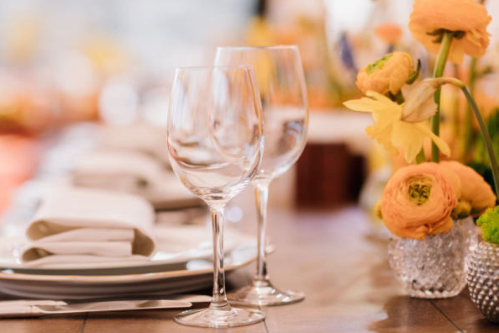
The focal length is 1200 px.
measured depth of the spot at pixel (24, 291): 1039 millimetres.
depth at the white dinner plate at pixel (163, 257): 1053 millimetres.
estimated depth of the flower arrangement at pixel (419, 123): 955 millimetres.
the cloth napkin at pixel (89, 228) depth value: 1043 millimetres.
